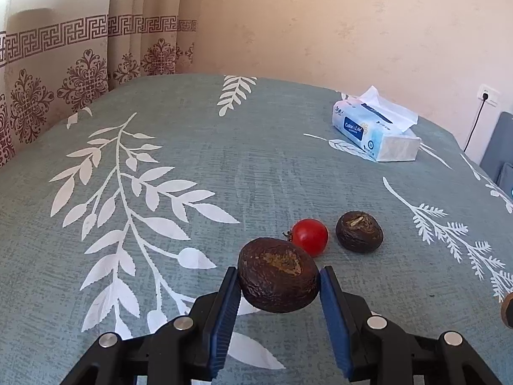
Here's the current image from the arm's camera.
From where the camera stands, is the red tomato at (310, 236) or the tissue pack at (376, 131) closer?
The red tomato, I think.

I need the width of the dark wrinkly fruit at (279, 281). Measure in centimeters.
roughly 3.7 centimeters

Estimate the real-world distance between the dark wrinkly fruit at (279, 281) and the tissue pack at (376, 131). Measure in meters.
~0.285 meters

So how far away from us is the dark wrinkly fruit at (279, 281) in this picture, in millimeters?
Roughly 109 millimeters from the viewpoint.

